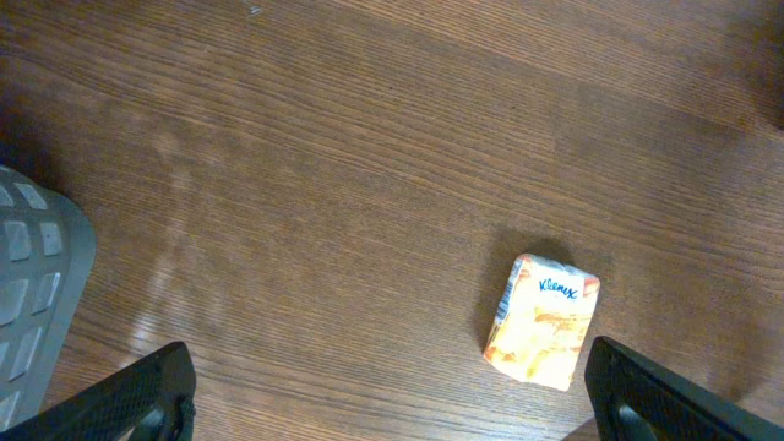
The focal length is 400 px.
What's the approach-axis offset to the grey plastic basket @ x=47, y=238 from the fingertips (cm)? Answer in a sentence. Measured along the approach axis, the fingertips are short of the grey plastic basket @ x=47, y=238 by 10.9 cm.
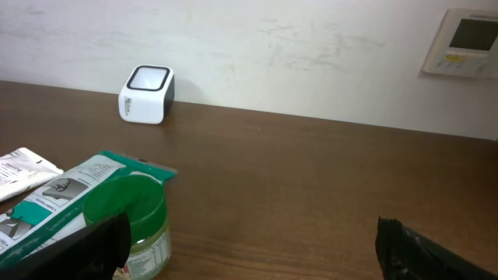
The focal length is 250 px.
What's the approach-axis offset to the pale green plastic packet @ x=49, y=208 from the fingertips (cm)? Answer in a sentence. Measured along the approach axis, the fingertips are short of the pale green plastic packet @ x=49, y=208 by 14.9 cm.
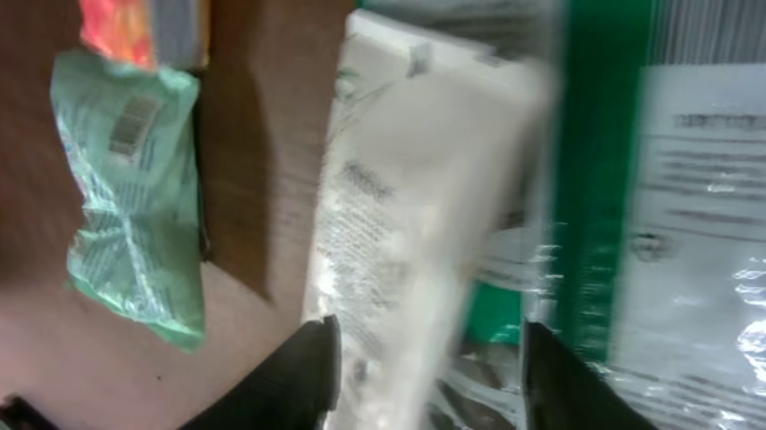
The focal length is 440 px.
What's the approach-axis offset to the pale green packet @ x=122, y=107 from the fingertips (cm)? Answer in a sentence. Measured along the approach axis, the fingertips are short of the pale green packet @ x=122, y=107 by 9.4 cm.
